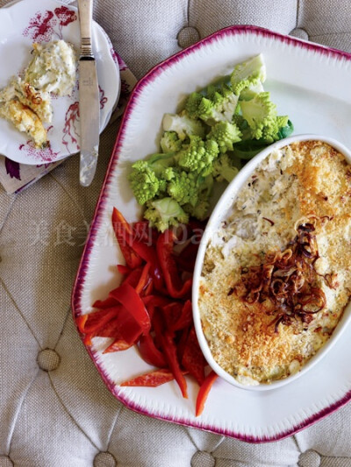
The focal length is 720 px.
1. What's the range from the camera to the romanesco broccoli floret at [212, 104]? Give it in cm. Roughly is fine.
60 cm
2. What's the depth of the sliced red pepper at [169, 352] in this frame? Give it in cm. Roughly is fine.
62 cm
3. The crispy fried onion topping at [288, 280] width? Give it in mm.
69 mm
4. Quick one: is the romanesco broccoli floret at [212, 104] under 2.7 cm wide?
no
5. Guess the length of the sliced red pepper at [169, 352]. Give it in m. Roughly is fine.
0.08 m
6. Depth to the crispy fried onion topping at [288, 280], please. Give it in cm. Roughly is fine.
58 cm
